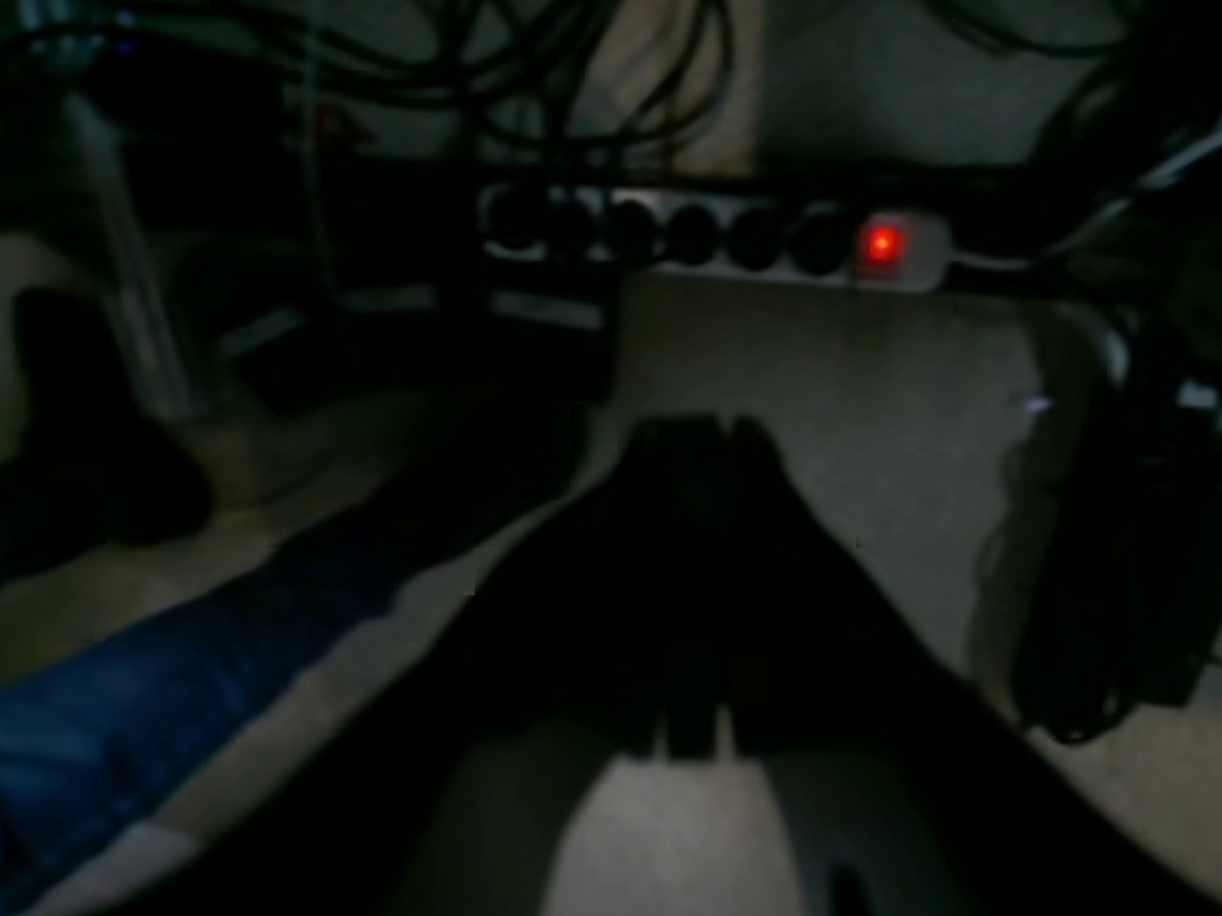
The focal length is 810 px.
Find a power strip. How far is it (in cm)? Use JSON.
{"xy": [696, 233], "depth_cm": 50.9}
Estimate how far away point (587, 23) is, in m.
0.532
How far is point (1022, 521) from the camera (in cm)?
59.8
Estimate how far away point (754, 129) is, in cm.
53.0
